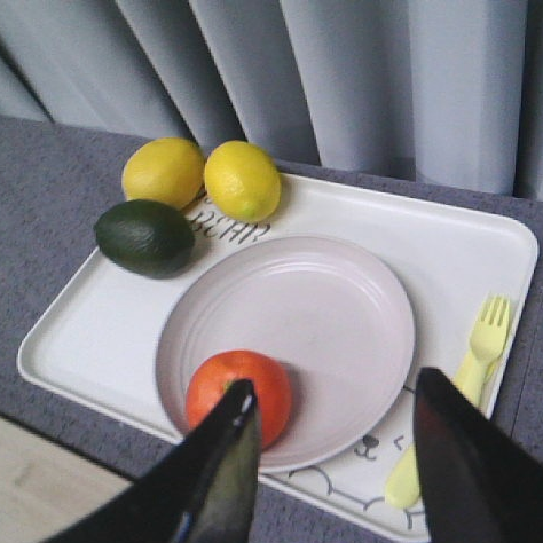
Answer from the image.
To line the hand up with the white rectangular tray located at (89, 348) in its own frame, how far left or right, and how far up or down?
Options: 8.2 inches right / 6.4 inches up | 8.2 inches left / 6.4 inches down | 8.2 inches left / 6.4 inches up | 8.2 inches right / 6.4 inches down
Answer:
8.2 inches left / 6.4 inches down
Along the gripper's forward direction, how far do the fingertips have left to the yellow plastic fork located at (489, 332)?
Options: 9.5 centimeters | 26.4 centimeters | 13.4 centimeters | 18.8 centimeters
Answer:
26.4 centimeters
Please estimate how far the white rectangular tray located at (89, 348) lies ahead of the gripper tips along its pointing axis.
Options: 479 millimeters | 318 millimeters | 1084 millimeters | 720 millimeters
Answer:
318 millimeters
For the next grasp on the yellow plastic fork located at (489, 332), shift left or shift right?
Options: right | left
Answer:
right
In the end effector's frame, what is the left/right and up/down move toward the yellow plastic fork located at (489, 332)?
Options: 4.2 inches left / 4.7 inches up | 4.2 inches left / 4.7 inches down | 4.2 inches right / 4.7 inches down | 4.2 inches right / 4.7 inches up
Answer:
4.2 inches right / 4.7 inches down
